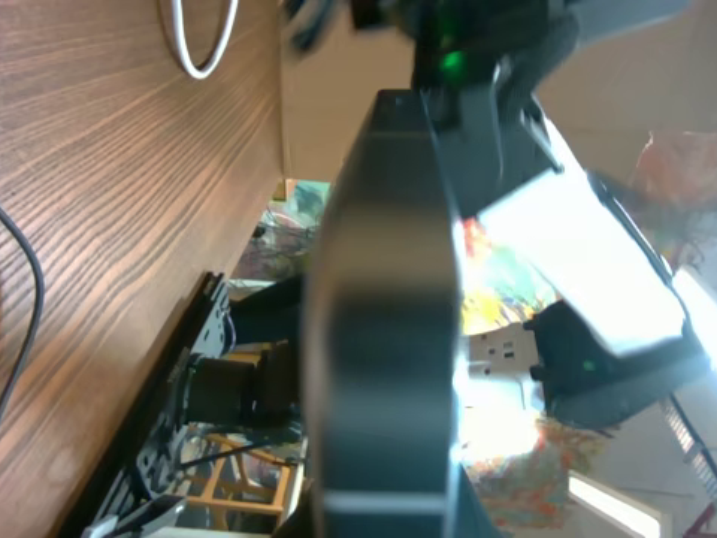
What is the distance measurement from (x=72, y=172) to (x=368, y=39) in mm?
571

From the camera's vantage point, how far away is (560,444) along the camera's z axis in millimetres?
3166

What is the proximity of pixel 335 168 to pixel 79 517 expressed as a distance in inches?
27.06

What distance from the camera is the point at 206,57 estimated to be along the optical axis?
1.677ft

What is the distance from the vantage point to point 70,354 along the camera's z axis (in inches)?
13.41

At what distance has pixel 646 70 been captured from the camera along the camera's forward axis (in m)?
0.768

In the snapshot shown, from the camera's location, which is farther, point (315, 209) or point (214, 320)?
point (315, 209)

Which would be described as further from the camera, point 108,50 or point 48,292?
point 108,50

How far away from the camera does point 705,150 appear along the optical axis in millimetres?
2299

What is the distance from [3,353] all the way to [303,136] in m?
0.669

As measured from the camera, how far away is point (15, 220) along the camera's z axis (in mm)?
278

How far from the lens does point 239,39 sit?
601mm

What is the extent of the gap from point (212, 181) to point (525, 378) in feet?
1.314

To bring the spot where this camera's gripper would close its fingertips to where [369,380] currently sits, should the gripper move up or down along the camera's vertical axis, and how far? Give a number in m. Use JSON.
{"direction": "up", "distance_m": 0.022}

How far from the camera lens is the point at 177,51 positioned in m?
0.447

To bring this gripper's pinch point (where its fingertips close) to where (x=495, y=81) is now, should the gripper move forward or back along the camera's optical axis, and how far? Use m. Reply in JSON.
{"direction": "forward", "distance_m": 0.105}

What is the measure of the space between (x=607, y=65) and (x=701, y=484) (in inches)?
114.64

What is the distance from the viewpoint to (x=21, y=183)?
0.915 ft

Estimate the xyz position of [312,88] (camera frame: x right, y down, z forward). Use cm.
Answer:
(-7.4, -30.2, 82.0)

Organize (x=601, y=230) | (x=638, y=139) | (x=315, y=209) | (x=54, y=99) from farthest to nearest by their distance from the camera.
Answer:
(x=315, y=209) → (x=638, y=139) → (x=54, y=99) → (x=601, y=230)

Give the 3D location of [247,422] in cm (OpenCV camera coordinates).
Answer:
(-10.2, 14.2, 45.6)

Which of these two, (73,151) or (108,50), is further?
(108,50)

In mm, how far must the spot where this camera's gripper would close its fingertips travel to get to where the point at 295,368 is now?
365

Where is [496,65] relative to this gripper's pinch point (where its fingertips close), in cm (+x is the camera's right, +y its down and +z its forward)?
(5.2, -12.0, 10.5)

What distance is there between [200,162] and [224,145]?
0.249 ft

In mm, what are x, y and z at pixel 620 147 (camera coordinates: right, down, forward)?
(482, -224, 851)

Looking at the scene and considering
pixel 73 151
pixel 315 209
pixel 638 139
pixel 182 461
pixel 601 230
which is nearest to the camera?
pixel 601 230
